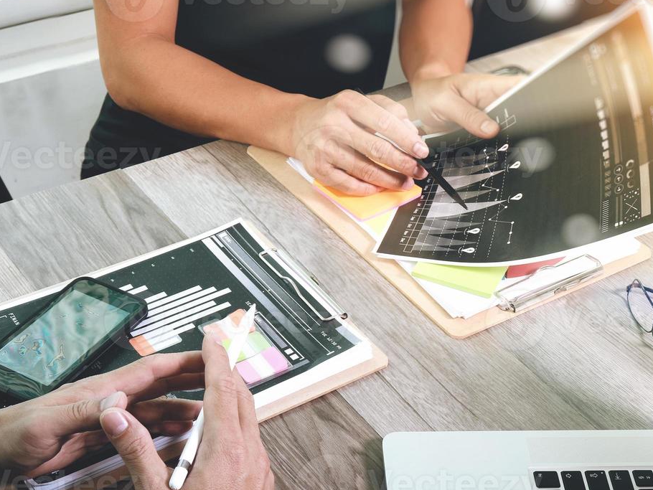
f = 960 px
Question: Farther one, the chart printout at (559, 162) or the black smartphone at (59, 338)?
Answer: Looks like the chart printout.

